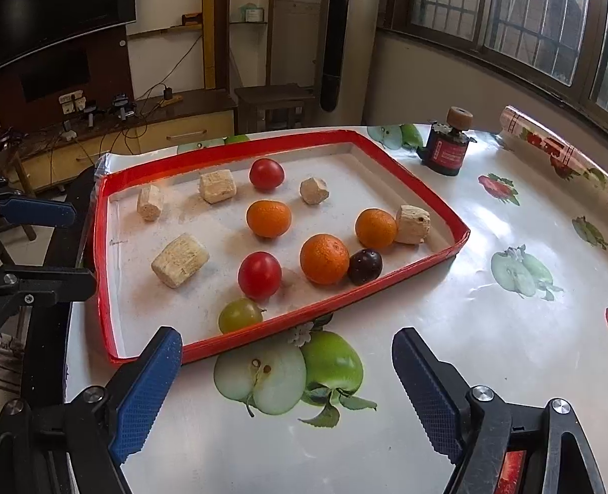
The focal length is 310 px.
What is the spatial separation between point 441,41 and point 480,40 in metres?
0.30

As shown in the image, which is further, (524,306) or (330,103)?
(330,103)

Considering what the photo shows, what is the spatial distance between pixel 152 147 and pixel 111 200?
153.8 centimetres

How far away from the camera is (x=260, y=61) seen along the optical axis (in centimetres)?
178.3

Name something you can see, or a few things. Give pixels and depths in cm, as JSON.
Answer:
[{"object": "table", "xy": [454, 353], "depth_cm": 19.6}]

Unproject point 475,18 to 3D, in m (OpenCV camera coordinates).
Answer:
(1.002, -1.284, 1.195)

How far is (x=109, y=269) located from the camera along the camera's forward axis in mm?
212

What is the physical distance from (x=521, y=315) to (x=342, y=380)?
0.18 metres

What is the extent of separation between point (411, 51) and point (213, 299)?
6.379 feet

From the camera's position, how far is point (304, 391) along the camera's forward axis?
17.2 centimetres

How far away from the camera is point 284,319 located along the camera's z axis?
0.571ft

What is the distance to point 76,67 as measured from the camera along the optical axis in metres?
1.30

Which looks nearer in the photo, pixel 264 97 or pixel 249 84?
pixel 264 97

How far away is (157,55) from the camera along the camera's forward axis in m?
1.55

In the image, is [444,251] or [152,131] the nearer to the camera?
[444,251]

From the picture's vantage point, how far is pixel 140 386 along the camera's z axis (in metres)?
0.07

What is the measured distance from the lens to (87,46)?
4.098ft

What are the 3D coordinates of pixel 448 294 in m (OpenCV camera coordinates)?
(0.120, 0.039, 0.235)
